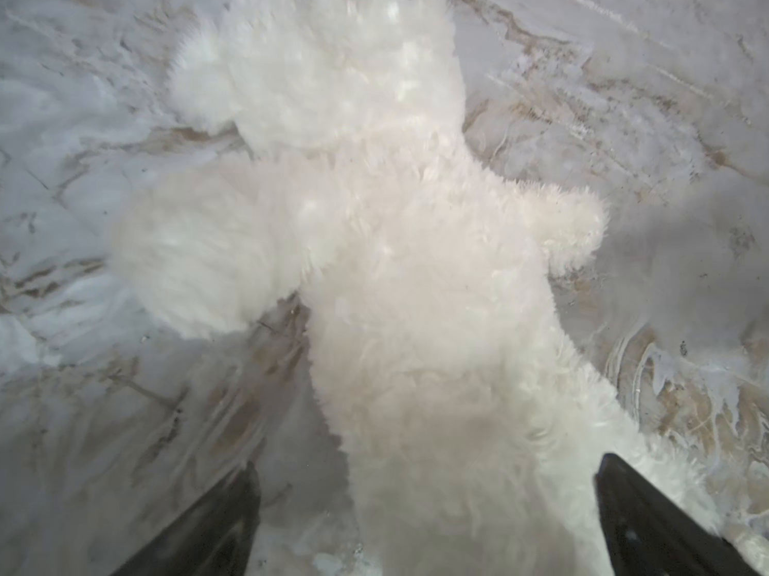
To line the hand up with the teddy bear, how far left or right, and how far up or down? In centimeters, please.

2.1 cm to the left and 5.2 cm up

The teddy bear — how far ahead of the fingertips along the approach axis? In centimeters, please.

6.1 cm

